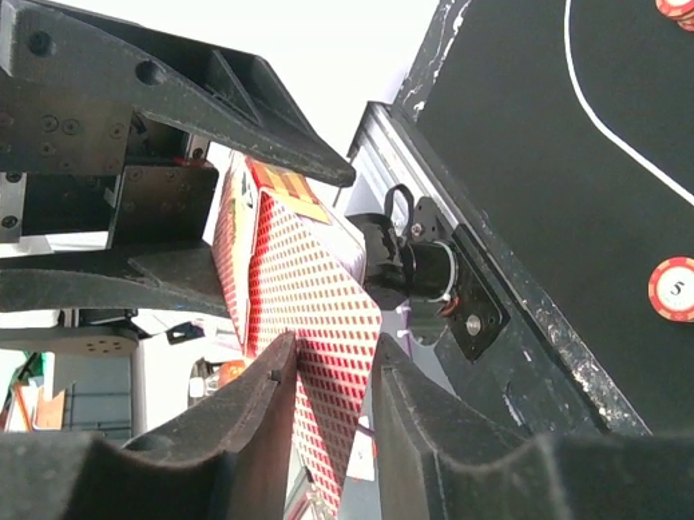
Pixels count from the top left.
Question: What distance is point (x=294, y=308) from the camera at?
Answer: 157 mm

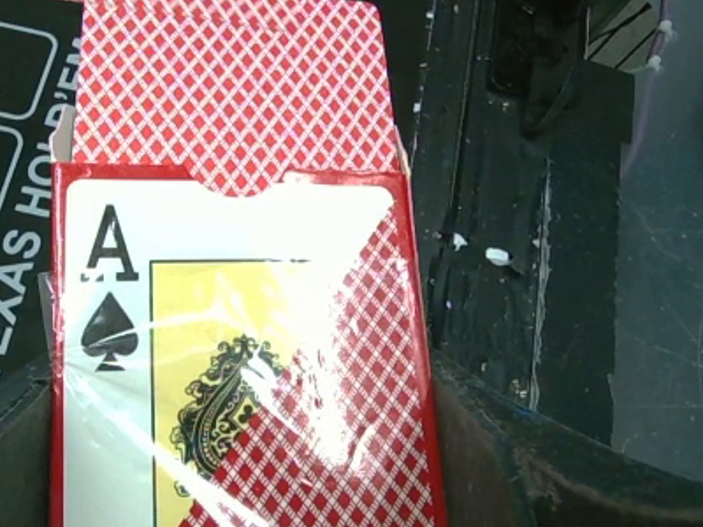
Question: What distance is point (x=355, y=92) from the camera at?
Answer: 136 mm

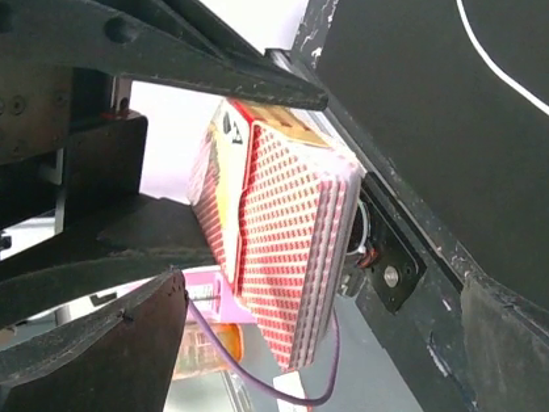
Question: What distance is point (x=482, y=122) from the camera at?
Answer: 392 mm

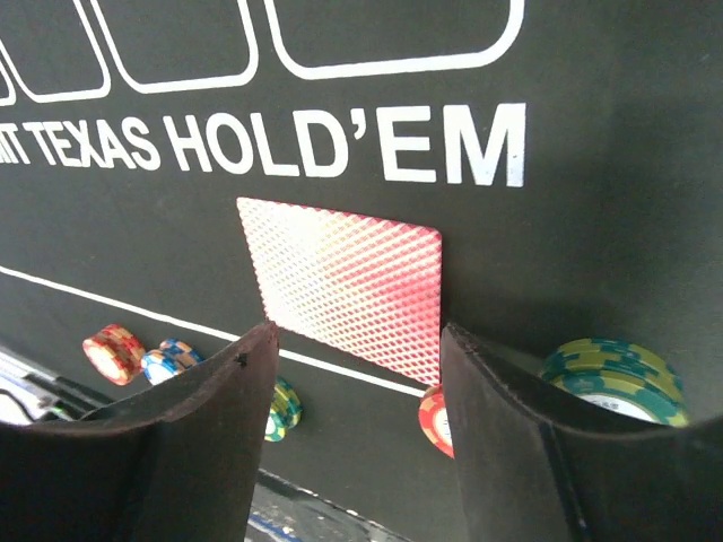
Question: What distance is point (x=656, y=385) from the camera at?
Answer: 117 mm

